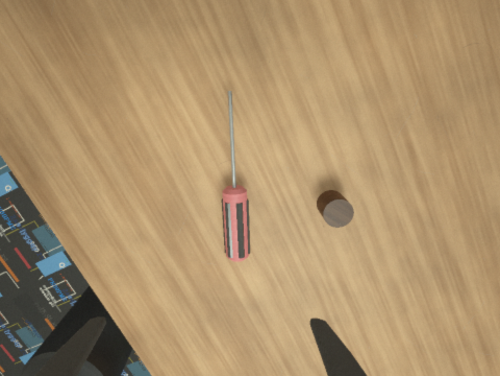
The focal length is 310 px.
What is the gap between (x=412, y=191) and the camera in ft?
0.860

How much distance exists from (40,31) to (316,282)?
0.299 metres

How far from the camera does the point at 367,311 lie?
294mm

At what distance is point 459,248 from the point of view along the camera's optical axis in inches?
10.91

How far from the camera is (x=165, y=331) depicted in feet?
0.977

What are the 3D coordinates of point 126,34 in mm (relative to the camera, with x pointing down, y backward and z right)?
(-112, -224, -91)

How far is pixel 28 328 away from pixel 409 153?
5.608 ft

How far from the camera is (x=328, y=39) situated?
0.229 meters

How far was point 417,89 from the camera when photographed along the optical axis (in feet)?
0.786

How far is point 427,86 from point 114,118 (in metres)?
0.237

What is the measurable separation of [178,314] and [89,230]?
113mm

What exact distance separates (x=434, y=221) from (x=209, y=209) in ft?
0.613

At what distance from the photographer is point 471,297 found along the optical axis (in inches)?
11.45

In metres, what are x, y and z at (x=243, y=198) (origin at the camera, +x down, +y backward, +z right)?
(0.009, -0.242, -0.006)

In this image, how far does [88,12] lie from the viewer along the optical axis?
219mm

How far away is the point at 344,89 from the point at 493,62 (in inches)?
4.09

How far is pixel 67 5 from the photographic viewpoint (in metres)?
0.217

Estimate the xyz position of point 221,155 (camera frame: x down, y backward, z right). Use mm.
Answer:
(-26, -250, -24)
